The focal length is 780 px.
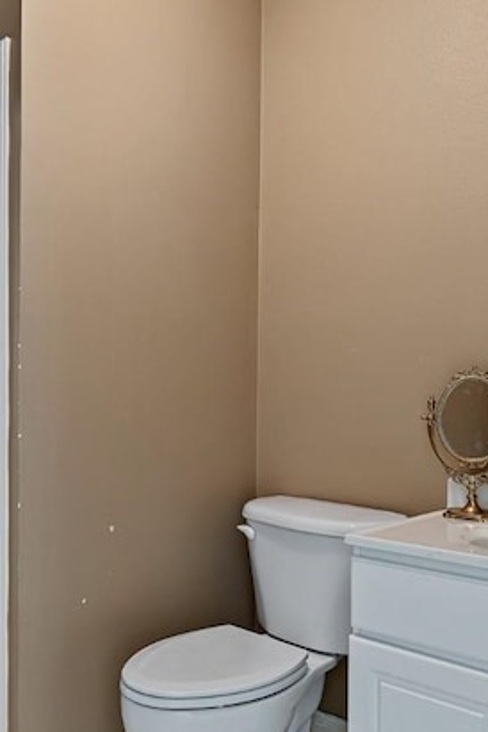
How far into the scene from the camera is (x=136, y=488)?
2074mm

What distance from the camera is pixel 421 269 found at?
2.11 metres

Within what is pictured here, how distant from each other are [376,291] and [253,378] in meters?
0.50

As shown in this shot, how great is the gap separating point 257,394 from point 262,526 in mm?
501

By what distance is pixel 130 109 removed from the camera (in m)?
2.10

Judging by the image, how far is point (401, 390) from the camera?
2143 mm

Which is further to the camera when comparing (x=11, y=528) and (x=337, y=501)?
(x=337, y=501)

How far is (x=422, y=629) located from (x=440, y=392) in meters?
0.70

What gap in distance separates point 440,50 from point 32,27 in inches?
41.0

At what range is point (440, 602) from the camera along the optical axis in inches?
59.9

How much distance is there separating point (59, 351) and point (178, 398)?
1.40ft

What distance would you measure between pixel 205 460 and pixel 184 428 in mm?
134

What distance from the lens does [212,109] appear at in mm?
2347

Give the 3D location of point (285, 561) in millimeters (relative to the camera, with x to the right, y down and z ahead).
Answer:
(108, 524, 2071)

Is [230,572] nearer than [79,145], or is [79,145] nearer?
[79,145]

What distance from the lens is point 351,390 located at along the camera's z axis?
225 cm

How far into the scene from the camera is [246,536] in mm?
2322

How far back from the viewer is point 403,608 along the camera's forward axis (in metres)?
1.58

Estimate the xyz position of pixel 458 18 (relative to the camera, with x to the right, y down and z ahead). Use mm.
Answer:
(545, -888, 2052)

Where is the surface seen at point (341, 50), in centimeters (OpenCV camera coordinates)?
(28, -91, 230)

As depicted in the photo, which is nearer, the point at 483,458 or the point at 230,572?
the point at 483,458
